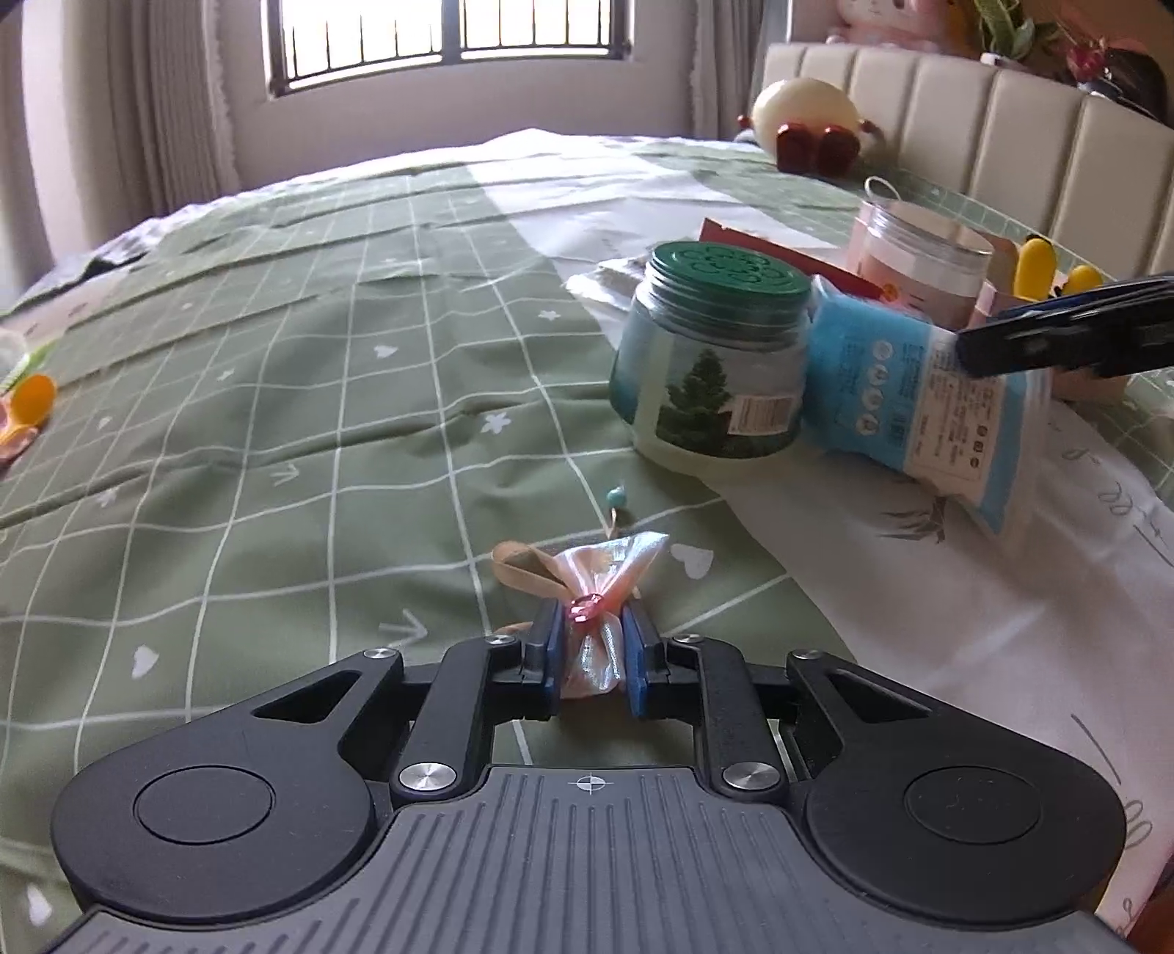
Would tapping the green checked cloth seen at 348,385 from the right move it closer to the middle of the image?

no

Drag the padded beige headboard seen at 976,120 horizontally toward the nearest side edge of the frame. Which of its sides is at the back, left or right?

left

